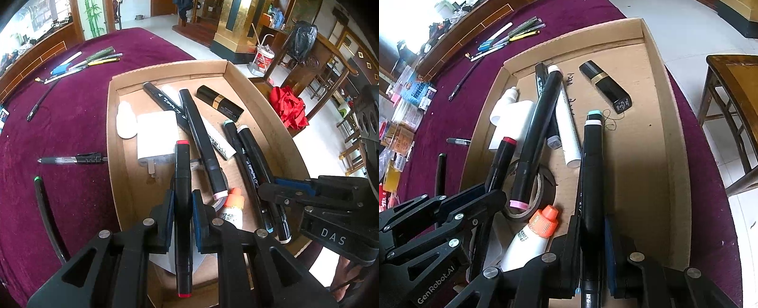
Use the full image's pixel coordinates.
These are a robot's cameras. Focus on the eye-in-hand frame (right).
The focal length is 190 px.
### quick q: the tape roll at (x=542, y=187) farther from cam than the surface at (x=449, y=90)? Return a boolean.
False

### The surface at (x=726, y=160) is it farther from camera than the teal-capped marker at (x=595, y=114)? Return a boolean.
True

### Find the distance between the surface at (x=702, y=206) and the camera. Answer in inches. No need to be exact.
4

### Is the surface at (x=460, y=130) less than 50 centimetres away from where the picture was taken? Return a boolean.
True

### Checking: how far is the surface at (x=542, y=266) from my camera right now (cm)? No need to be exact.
7

